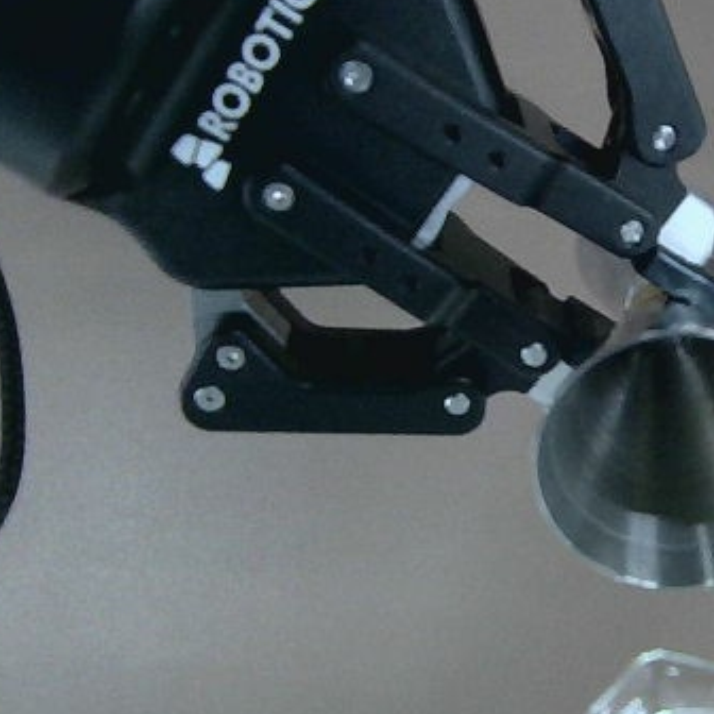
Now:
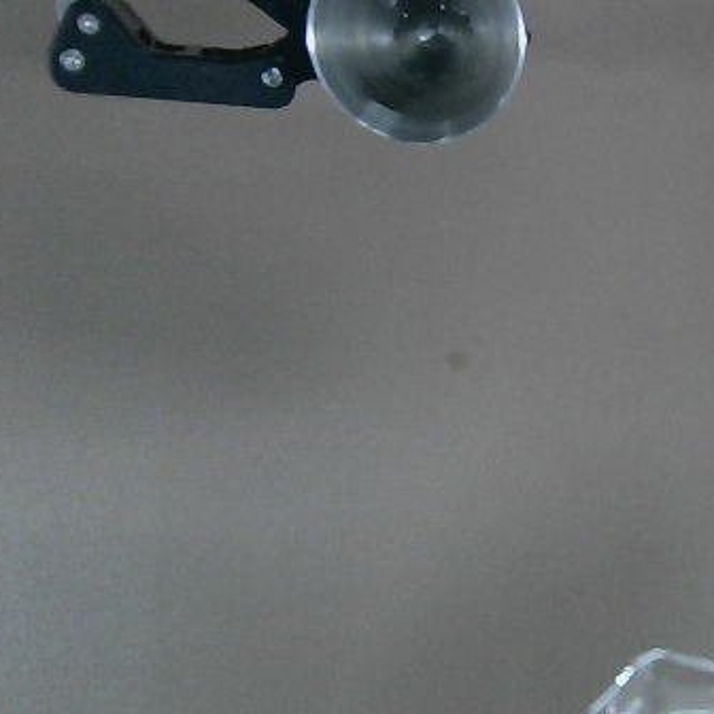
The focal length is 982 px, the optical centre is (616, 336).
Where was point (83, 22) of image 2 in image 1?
[224, 355]
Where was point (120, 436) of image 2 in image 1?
[251, 577]
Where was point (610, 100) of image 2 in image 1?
out of view
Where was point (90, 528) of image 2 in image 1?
[221, 670]
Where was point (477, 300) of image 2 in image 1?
hidden
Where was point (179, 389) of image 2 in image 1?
[313, 530]
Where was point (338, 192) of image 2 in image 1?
hidden
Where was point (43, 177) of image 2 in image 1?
[165, 289]
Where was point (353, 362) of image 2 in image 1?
[502, 511]
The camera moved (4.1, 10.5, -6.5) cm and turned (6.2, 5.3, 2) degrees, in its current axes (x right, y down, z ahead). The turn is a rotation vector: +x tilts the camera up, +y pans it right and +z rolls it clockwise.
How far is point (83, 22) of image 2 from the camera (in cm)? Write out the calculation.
In image 1: (224, 355)
Lens distortion: small
Without the rotation = (224, 355) rotated by (-6.2, -5.3, -2) degrees = (113, 481)
Shift in y = 481 − 22 = 459 px
Pixels from centre = 481 − 336 = 145 px
Depth = (focal length × move down − pixels from centre × move ahead) ÷ shift = (982 × 10.5 − 145 × (-6.5)) ÷ 459 = (10311 − (-942.5)) ÷ 459 = 11253.5 ÷ 459 = 24.5 cm
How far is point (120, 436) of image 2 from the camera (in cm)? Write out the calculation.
In image 1: (251, 577)
Lens distortion: small
Without the rotation = (251, 577) rotated by (-6.2, -5.3, -2) degrees = (140, 721)
Shift in y = 721 − 436 = 285 px
Pixels from centre = 721 − 336 = 385 px
Depth = (focal length × move down − pixels from centre × move ahead) ÷ shift = (982 × 10.5 − 385 × (-6.5)) ÷ 285 = (10311 − (-2502.5)) ÷ 285 = 12813.5 ÷ 285 = 45.0 cm
